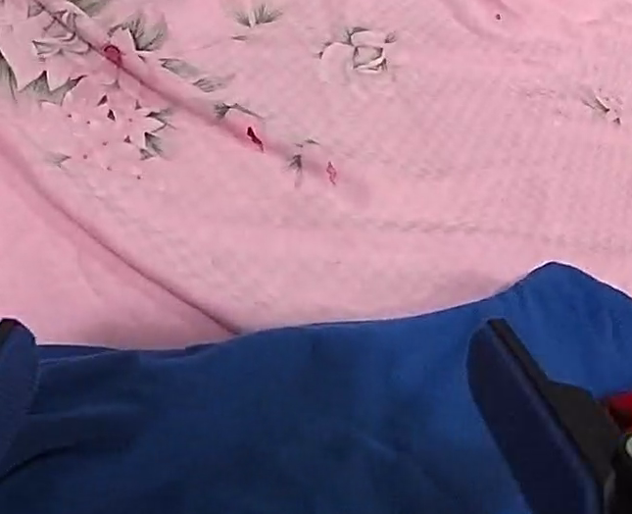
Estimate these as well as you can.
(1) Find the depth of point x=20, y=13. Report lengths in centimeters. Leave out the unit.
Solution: 30.6
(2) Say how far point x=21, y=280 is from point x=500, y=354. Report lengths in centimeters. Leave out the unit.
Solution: 18.8
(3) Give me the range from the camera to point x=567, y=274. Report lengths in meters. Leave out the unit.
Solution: 0.248
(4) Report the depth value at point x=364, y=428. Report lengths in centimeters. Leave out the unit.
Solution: 19.0
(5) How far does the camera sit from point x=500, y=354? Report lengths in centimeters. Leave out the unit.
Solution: 10.3
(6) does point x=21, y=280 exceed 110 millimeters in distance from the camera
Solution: yes
